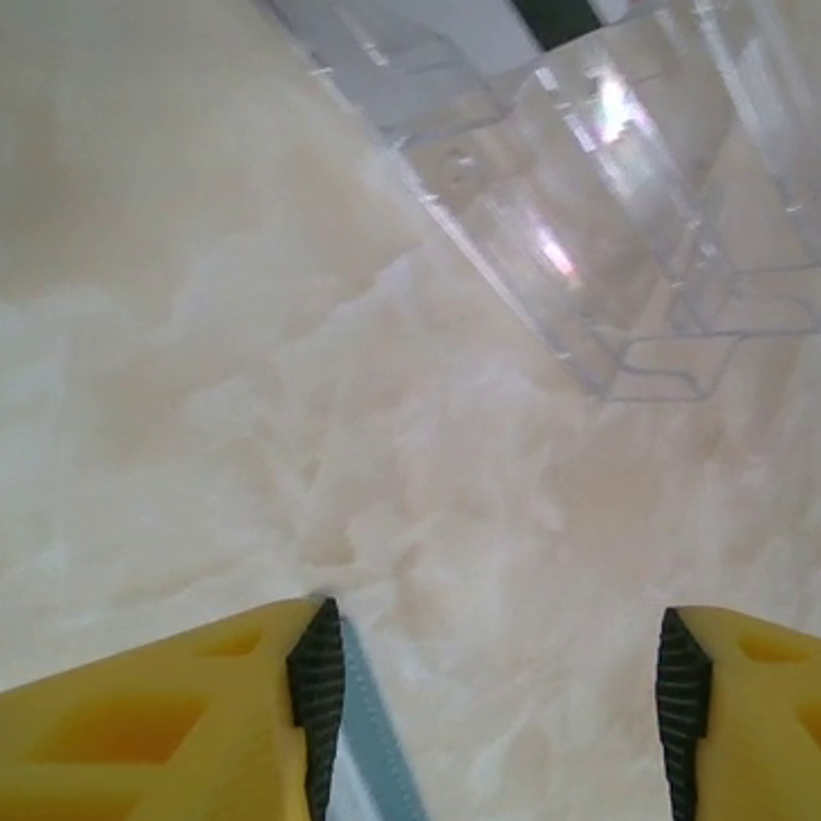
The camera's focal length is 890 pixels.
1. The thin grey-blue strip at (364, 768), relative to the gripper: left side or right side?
left
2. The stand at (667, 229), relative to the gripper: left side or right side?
right
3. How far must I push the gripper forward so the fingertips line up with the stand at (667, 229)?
17.8 cm
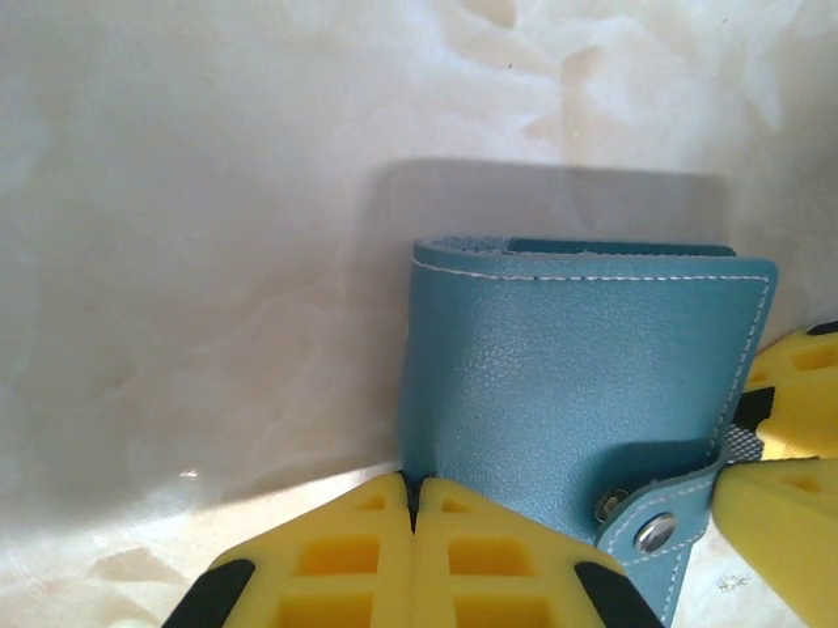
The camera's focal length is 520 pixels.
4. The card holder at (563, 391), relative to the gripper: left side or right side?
right
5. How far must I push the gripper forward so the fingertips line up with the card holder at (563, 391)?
0.7 cm
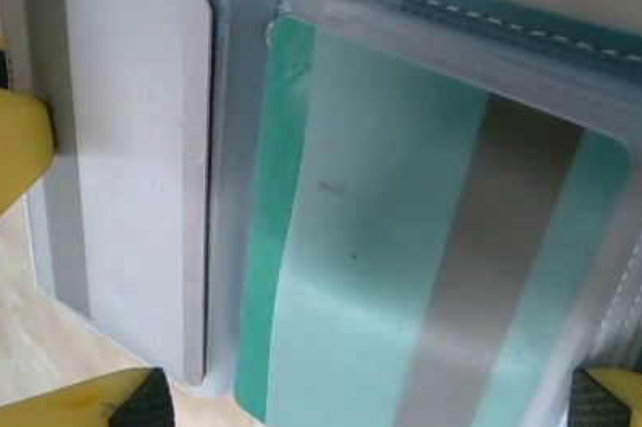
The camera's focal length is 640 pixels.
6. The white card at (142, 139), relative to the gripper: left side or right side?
left
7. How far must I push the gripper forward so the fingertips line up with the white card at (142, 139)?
3.9 cm
